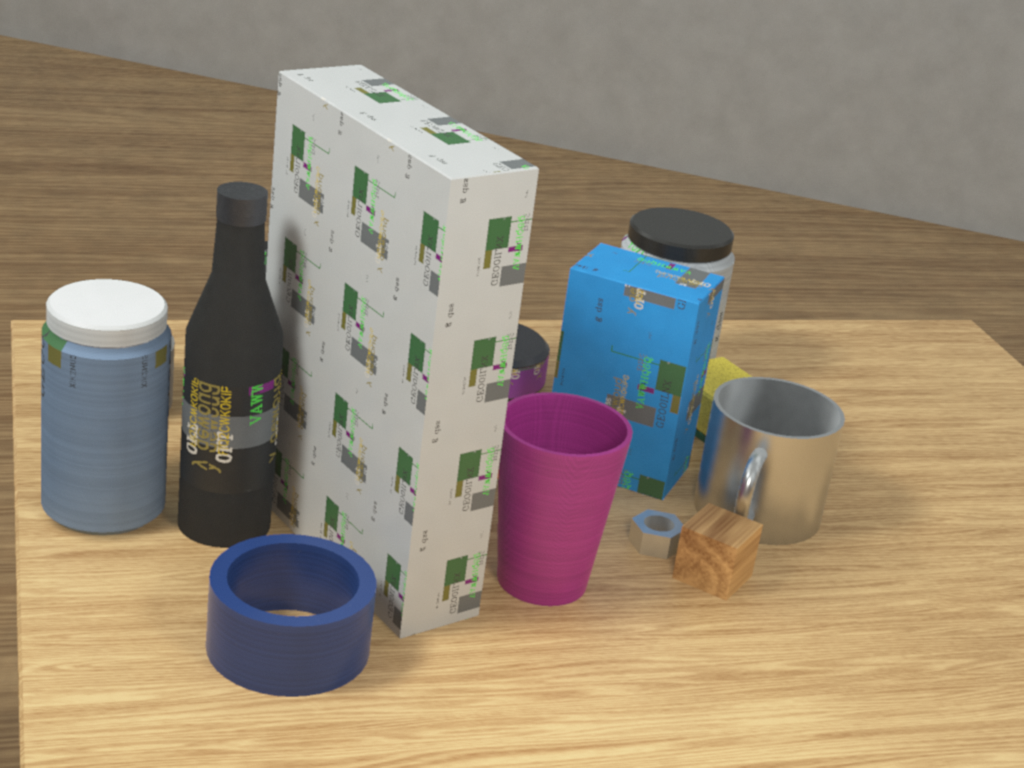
Input: Depth estimate for the box seen at (641,354), please. Reply in plain English.
Output: 119.3 centimetres, roughly.
Input: Given 78 centimetres, is the cup seen at (555,493) nearer the camera than that? Yes or no?
Output: no
Input: Measure the straight-line distance from the box seen at (641,354) to the jar seen at (104,406). Reply in plain English.
Output: Approximately 36.5 centimetres.
Input: Give me the depth of point (193,583). Reply in plain English.
Output: 106.7 centimetres, roughly.
Input: In this image, which is closer: point (543,363) or the block seen at (717,551)? Reply in plain English.
Output: The block seen at (717,551) is the nearer one.
Input: Is the camera more than 200 centimetres away from point (721,550)? Yes or no?
Output: no
Input: Between the cup seen at (555,493) and point (193,583), how far is it? Reply in plain English.
Output: It comes to 23.0 centimetres.
